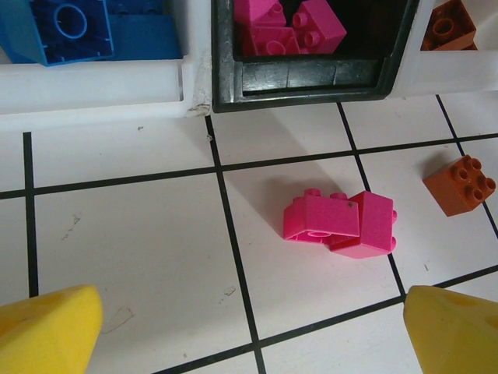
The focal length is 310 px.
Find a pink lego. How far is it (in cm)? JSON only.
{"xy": [320, 33], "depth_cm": 19.8}
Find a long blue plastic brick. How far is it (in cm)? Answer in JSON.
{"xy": [50, 33], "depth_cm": 12.8}
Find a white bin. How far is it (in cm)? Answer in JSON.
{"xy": [99, 91], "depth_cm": 14.2}
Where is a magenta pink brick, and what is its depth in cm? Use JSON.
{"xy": [376, 241], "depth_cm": 16.4}
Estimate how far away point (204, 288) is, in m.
0.16
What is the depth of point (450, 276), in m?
0.21
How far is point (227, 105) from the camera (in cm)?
16.6
